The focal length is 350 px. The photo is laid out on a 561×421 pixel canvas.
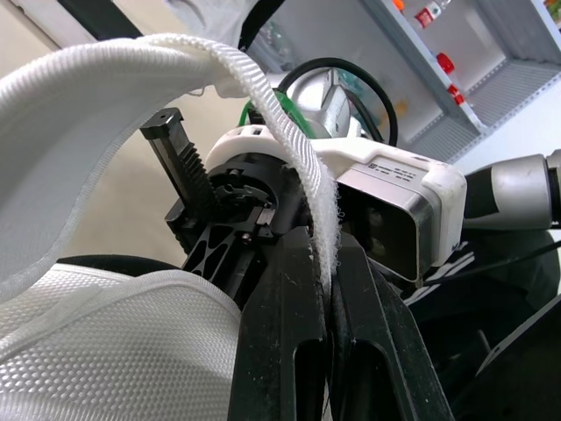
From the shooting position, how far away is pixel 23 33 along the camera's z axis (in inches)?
9.13

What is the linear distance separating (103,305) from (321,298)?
53mm

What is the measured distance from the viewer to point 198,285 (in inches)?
4.04

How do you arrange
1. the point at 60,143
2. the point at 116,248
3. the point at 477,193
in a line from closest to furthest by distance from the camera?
1. the point at 60,143
2. the point at 116,248
3. the point at 477,193

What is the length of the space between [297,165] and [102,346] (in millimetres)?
60

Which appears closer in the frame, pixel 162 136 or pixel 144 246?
pixel 162 136

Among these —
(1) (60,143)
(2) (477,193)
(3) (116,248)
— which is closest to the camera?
(1) (60,143)

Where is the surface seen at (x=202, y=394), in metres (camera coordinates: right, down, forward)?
(-0.019, 0.046, 0.085)

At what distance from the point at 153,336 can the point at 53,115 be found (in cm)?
5.5

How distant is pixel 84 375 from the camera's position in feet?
0.240

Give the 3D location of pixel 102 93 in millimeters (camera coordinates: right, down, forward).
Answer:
(-33, -22, 64)

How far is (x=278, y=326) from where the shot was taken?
0.198 feet

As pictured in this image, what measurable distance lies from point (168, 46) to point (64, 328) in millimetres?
63

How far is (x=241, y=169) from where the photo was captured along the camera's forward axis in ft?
0.470

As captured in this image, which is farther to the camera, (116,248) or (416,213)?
(116,248)

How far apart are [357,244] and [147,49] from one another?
5.8 cm

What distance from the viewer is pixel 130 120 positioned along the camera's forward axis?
0.076 m

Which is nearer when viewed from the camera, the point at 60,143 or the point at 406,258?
the point at 60,143

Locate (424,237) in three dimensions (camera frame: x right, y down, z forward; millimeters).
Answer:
(51, 9, 121)

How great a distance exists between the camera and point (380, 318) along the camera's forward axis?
6.1 cm

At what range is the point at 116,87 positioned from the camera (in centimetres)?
6.4

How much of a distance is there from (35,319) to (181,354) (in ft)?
0.110

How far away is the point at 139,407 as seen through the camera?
76mm
